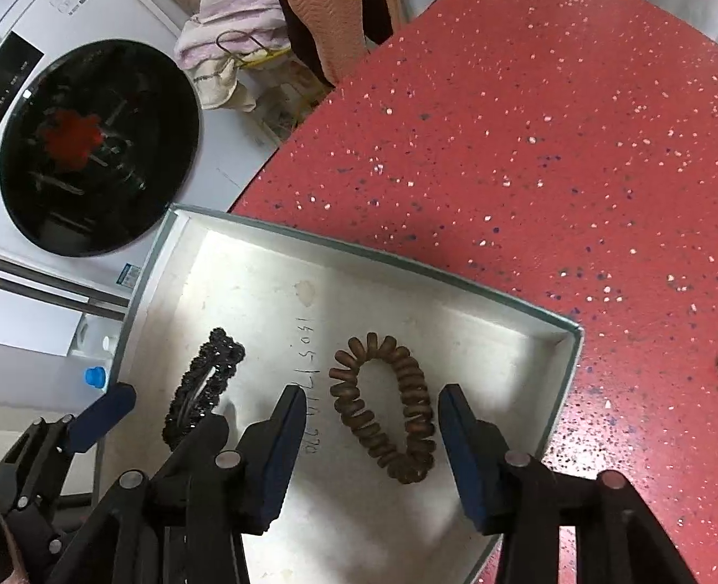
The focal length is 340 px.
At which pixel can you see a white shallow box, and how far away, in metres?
(374,258), 0.129 metres

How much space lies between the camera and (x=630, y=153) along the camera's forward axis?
0.133m

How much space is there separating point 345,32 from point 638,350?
1.548 ft

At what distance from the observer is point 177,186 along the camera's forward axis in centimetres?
74.0

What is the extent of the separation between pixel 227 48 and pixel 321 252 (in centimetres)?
47.1

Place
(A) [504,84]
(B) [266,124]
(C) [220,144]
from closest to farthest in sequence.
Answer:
(A) [504,84], (C) [220,144], (B) [266,124]

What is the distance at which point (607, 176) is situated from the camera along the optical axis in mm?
135

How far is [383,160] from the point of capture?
17.8 cm

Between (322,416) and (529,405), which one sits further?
(322,416)

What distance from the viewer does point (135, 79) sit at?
48.9 centimetres

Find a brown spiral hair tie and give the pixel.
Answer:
(385,407)

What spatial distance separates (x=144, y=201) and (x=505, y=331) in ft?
2.736

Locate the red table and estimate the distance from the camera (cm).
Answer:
(546, 125), 15.3 cm

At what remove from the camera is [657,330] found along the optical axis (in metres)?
0.111

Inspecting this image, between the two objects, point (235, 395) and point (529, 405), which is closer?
point (529, 405)

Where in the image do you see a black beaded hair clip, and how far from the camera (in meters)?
[205,391], 0.166 meters

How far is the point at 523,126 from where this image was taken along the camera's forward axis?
0.157m

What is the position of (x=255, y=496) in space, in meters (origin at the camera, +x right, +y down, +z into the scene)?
(-0.025, 0.047, 0.067)

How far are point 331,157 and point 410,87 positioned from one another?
70 millimetres

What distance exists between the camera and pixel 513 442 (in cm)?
11.8

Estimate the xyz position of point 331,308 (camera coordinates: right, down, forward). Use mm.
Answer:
(-13, 7, 160)
